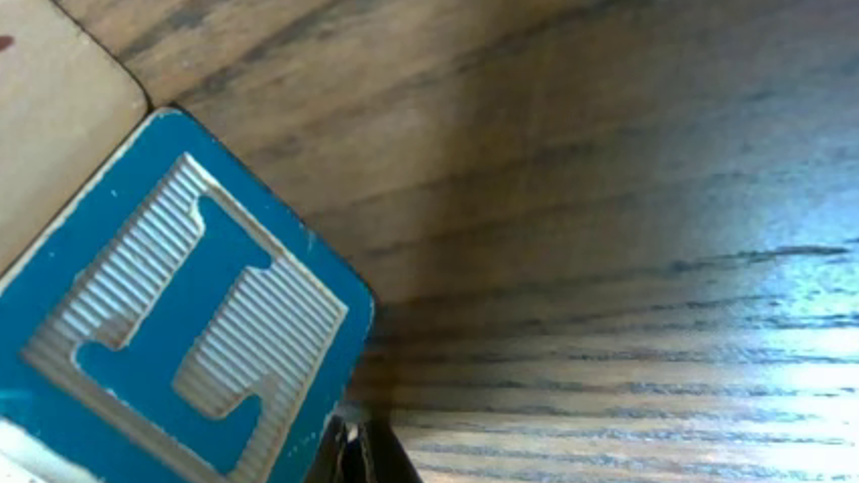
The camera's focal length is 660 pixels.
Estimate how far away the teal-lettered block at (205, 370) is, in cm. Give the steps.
True size ≈ 3.4 cm
Opposite edges: (46, 230), (310, 463)
Size in pixels = sqrt((310 - 46)^2 + (463 - 230)^2) = 352 px
Distance = focal length * true size / size in pixels = 660 * 3.4 / 352 = 6.4 cm
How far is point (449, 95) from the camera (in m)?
0.05
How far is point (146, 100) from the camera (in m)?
0.06
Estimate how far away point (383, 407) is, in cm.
9.3
